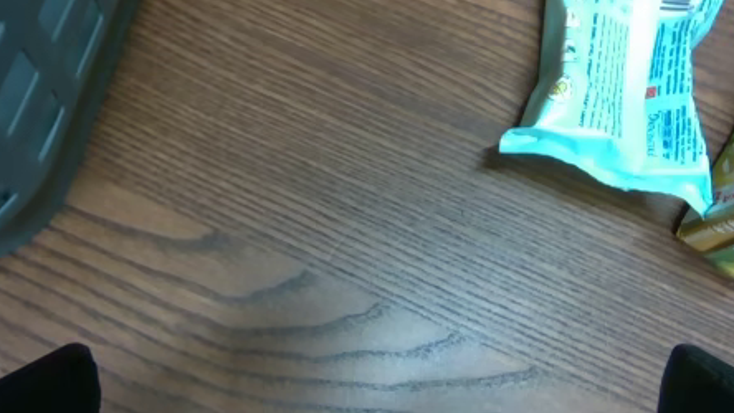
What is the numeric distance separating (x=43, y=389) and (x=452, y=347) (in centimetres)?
15.0

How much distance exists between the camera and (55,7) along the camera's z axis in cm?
15.0

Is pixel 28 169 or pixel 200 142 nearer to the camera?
pixel 28 169

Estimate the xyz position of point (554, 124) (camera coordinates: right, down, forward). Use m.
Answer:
(0.073, -0.032, 0.208)

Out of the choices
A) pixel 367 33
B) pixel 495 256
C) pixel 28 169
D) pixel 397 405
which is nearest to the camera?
pixel 28 169

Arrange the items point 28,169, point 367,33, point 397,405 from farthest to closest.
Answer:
point 367,33, point 397,405, point 28,169

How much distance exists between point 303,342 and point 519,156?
0.120m

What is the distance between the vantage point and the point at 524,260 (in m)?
0.219

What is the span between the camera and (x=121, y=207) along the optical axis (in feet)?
0.691

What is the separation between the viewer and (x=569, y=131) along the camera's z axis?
207 mm

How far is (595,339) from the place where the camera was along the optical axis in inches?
8.33

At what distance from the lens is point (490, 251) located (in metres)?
0.218

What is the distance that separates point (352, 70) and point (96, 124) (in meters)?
0.110

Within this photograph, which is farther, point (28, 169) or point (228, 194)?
point (228, 194)

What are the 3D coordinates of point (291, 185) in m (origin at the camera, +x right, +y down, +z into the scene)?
(-0.031, -0.008, 0.219)

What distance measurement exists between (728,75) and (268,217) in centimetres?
23.0

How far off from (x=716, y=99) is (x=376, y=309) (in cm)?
19.2

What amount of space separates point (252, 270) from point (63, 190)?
0.079 meters

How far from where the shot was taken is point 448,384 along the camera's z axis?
20.2 cm

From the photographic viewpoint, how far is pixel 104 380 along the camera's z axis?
0.629 ft

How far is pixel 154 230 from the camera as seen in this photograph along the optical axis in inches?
8.23

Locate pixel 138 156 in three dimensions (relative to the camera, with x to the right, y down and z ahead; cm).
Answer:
(-9.3, -2.0, 21.7)

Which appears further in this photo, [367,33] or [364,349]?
[367,33]
